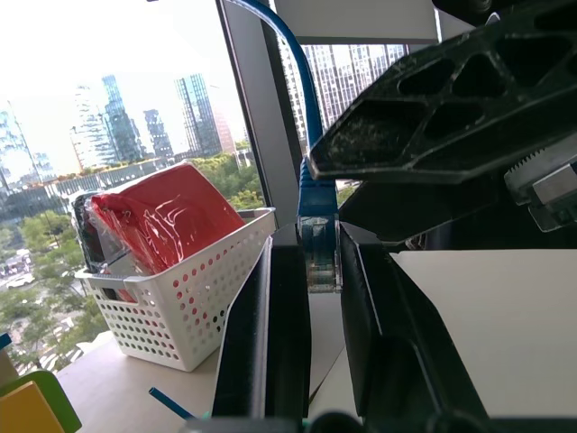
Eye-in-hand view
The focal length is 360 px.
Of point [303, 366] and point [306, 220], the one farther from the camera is point [306, 220].
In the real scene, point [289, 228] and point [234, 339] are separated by 3.8 cm, point to point.
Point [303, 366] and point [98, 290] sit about 46.7 cm from each other.
